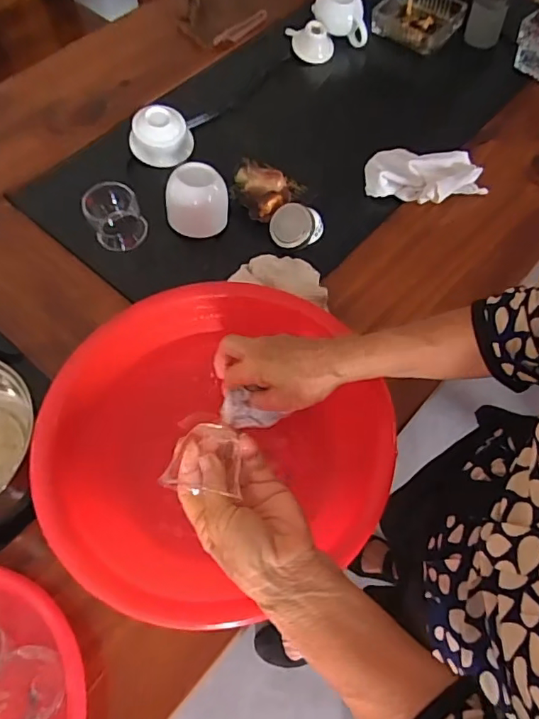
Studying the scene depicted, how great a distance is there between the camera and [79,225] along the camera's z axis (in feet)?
2.224

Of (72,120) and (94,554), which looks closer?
(94,554)

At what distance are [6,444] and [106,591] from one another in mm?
200

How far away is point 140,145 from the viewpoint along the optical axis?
0.733 m

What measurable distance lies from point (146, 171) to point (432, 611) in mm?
642

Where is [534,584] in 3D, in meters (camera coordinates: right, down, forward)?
(0.157, 0.134, 0.293)

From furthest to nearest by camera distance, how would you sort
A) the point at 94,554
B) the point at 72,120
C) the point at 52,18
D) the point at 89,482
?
the point at 52,18
the point at 72,120
the point at 89,482
the point at 94,554

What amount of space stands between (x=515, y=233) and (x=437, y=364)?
1.138 feet

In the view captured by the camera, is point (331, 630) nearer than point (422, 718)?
No

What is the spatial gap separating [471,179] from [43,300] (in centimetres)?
55.8

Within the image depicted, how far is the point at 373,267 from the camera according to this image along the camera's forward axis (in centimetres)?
64.8

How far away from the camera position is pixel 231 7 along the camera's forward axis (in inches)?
33.63

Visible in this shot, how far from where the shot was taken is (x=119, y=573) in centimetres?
42.4

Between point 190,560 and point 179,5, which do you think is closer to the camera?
point 190,560

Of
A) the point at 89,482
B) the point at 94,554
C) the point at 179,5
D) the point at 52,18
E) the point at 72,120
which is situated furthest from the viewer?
the point at 52,18

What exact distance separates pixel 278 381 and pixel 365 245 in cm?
30.6

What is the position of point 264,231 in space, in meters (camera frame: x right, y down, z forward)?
(-0.004, -0.166, 0.683)

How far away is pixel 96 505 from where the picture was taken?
46.6cm

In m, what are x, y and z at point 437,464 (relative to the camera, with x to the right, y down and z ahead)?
(0.218, 0.136, 0.652)

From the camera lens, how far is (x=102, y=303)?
0.630 m

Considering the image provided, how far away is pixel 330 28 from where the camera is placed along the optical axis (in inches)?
33.20

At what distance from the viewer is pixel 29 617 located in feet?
1.592

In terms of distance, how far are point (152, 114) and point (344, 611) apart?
0.650 m
